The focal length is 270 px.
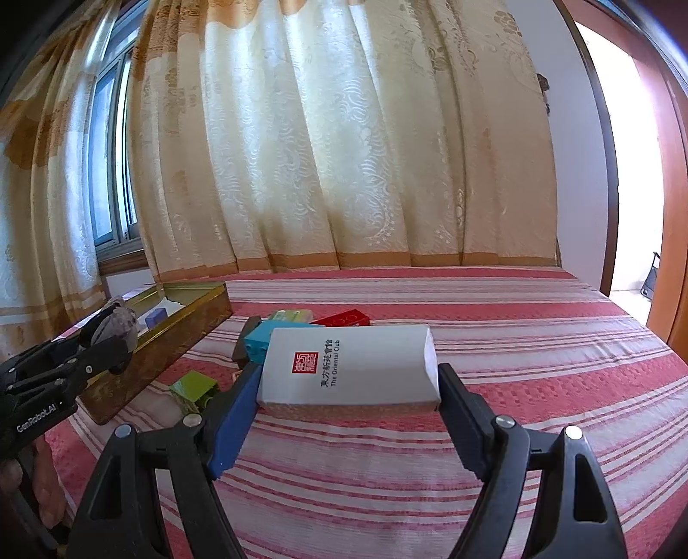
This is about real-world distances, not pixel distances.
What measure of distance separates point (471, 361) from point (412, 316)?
0.116 meters

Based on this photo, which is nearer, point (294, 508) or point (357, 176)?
point (294, 508)

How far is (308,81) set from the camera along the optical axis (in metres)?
0.413

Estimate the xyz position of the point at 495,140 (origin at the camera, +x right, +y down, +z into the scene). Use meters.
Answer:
(0.290, -0.305, 0.392)

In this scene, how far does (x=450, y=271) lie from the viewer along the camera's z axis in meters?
0.495

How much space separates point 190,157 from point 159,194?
139 mm

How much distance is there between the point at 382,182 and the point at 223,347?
0.400 metres

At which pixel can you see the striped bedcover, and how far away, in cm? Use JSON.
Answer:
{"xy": [538, 366], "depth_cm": 20.6}

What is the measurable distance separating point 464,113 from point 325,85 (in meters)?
0.277

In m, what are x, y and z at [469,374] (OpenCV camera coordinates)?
(0.112, 0.072, 0.217)

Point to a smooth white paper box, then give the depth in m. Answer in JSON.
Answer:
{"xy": [348, 366], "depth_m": 0.109}

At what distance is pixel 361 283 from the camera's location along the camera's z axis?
0.476 meters

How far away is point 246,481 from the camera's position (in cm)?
13.3

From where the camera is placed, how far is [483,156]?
1.337ft

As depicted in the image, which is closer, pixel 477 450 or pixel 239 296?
pixel 477 450

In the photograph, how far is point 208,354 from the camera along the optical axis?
28.5 centimetres

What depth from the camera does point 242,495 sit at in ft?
0.401

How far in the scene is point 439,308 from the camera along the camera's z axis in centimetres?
35.2

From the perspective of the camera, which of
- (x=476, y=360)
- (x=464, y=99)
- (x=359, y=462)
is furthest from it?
(x=464, y=99)
